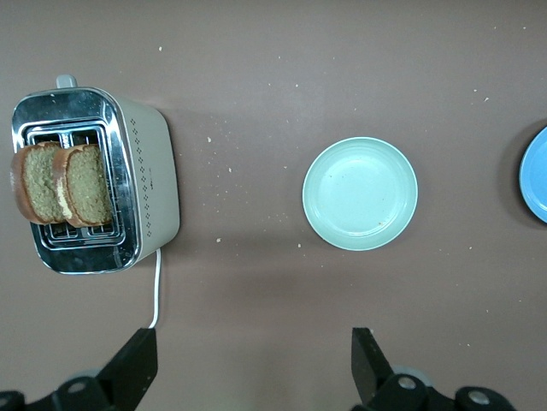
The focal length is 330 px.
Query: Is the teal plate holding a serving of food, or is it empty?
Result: The teal plate is empty apart from a few possible crumbs.
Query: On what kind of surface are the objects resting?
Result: A plain greyish-brown flat surface
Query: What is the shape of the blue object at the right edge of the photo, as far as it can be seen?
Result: Round
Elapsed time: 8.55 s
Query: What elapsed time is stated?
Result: 8.55 s
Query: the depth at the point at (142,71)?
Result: 0.581 m.
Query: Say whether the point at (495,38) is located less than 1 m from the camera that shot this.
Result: Yes.
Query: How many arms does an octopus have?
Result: Eight arms
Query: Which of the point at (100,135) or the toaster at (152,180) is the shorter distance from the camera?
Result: The point at (100,135).
